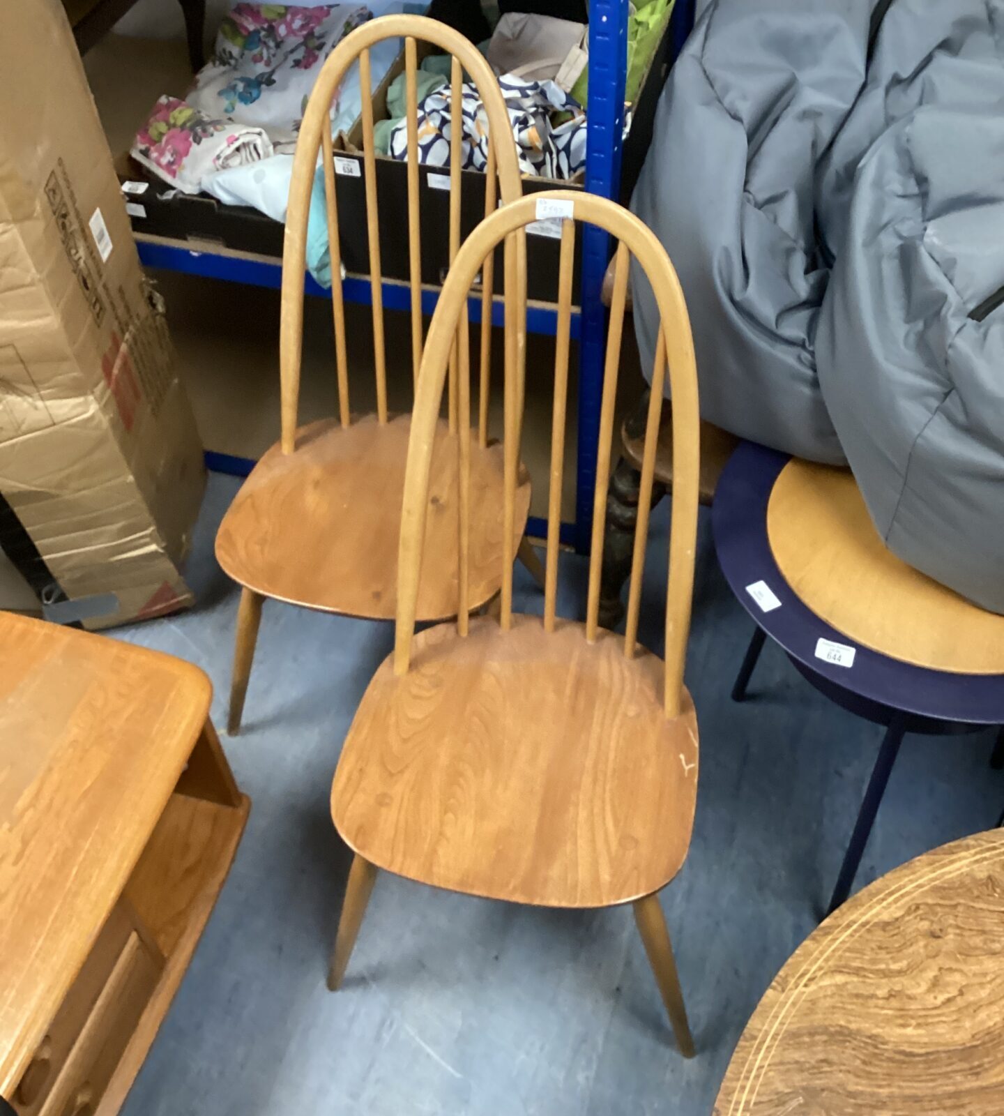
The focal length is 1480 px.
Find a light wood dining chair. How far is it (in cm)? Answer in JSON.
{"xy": [537, 693], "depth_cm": 173.2}
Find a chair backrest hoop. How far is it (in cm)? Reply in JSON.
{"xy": [680, 390], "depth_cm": 149.8}
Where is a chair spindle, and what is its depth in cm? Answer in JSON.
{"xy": [558, 416], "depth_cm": 160.3}
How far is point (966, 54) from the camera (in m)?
1.831
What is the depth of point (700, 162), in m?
1.780
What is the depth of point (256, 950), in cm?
194.1
